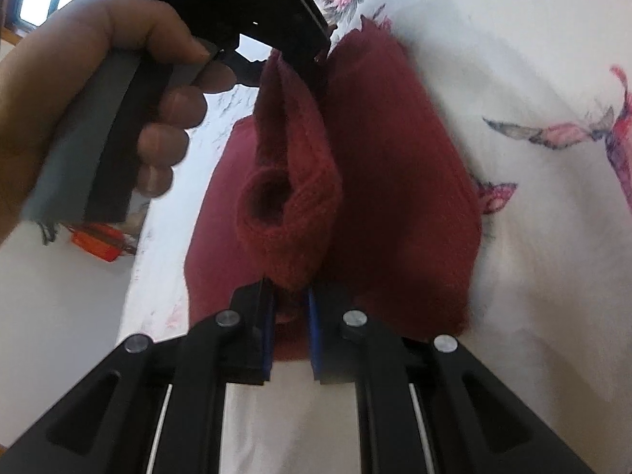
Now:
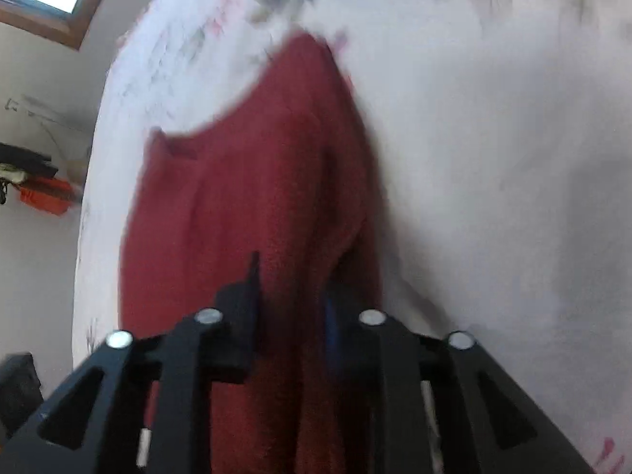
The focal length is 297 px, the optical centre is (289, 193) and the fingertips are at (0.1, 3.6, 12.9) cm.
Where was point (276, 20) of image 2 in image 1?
[338, 25]
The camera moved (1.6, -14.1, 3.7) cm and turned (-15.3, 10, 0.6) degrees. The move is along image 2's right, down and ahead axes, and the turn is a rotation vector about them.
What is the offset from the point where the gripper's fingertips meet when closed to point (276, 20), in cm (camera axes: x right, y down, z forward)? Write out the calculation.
Match in image 1: (338, 25)
Lens distortion: too large to triangulate
Depth ≈ 23.8 cm
Right of the camera ≈ -1.2 cm
Down from the camera ≈ -15.8 cm
From the fingertips = (right, down, depth) - fingertips = (-1.2, -15.8, 23.8) - (0.1, 3.6, 12.9) = (-1.3, -19.4, 10.9) cm
Is that point where the fingertips would close? no
